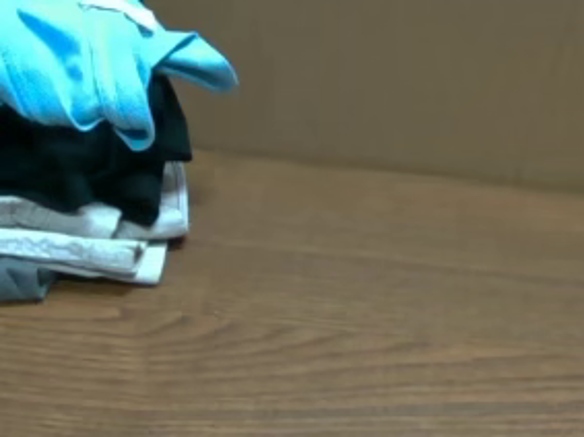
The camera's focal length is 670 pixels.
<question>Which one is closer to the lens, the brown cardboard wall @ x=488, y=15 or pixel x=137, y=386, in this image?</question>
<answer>Pixel x=137, y=386</answer>
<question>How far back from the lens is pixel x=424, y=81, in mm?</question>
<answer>590 mm</answer>
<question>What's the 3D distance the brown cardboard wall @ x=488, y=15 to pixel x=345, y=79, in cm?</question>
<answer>13 cm</answer>
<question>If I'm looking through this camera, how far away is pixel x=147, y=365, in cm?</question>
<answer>36 cm</answer>
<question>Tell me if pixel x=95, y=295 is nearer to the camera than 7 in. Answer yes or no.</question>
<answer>No</answer>
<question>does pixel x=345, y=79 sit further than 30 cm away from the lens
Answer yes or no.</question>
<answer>Yes</answer>
